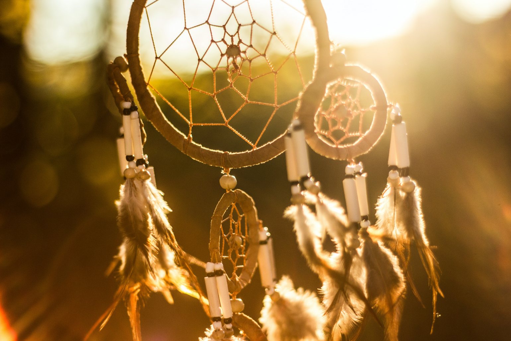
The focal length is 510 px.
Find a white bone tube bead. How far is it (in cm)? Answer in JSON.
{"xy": [300, 149], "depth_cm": 25.3}
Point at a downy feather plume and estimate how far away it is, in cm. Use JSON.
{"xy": [146, 253], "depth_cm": 27.3}
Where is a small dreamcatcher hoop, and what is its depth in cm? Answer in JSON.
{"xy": [235, 237], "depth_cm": 30.5}
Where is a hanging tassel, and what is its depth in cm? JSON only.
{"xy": [404, 212], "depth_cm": 27.1}
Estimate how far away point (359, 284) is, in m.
0.261
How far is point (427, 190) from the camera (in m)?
0.430
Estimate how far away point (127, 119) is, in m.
0.287
